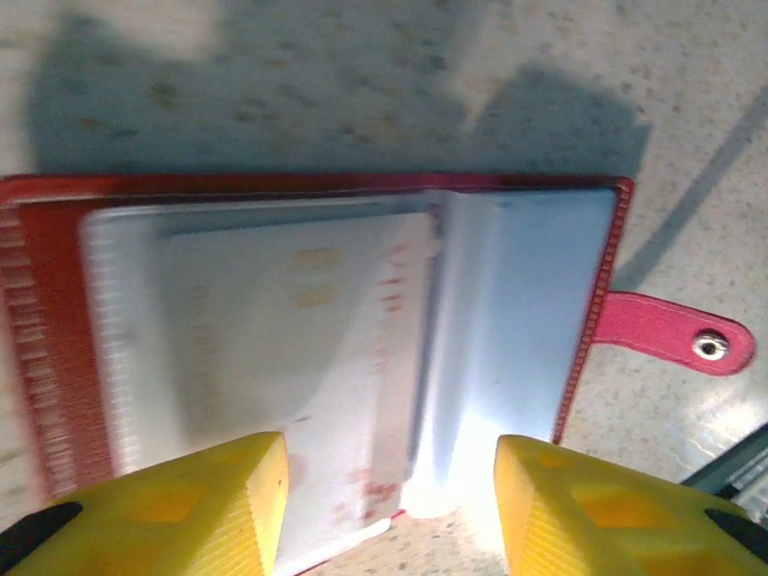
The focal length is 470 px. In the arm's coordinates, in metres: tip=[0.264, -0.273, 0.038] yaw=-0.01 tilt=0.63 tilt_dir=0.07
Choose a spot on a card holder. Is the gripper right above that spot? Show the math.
Card holder: at (324, 348)
Where the gripper would land: (349, 415)
Error right in the image: about -0.005 m
Error up in the image: about 0.019 m
Image right, in the arm's axes = (cos(yaw), sin(yaw)) = (cos(-0.01), sin(-0.01)) = (1.000, -0.010)
Image up, in the arm's axes = (-sin(yaw), cos(yaw)) = (0.010, 1.000)
Move = error right * image right + error up * image up = -0.005 * (1.000, -0.010) + 0.019 * (0.010, 1.000) = (-0.005, 0.019) m
Goal = tip + move = (0.264, -0.273) + (-0.005, 0.019) = (0.259, -0.254) m
Distance to move = sqrt((-0.005)^2 + 0.019^2) = 0.01965 m
Lined up (within 0.02 m)? 0.01965 < 0.02, so yes
